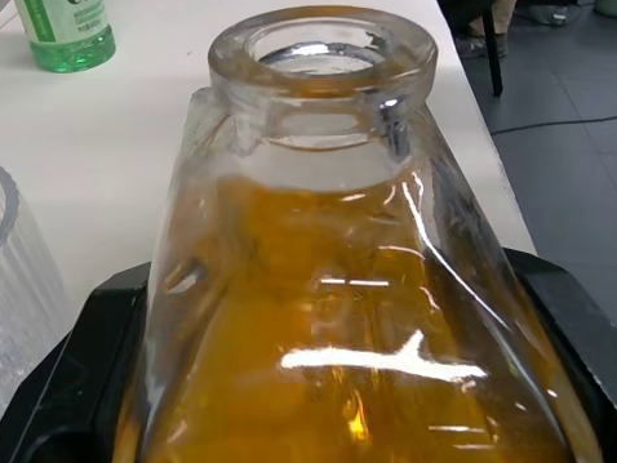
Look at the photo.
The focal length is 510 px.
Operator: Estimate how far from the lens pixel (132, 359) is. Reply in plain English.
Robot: The range from the camera to pixel (132, 359) is 0.063 metres.
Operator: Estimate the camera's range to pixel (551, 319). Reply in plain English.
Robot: Measured from the camera, pixel (551, 319) is 0.068 metres away.
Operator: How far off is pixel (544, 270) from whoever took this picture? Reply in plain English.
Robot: Seen from the camera, pixel (544, 270) lies at a depth of 0.075 metres.
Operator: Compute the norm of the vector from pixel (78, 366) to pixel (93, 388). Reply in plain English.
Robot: The real-world distance between pixel (78, 366) and pixel (93, 388) is approximately 0.004 metres.
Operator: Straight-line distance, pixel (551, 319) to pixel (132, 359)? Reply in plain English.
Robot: The real-world distance between pixel (551, 319) and pixel (132, 359) is approximately 0.054 metres.
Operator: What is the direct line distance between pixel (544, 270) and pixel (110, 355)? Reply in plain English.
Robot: The segment joining pixel (544, 270) and pixel (110, 355) has a length of 0.061 metres.
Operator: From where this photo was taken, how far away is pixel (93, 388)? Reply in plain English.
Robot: The depth of pixel (93, 388) is 0.059 metres.
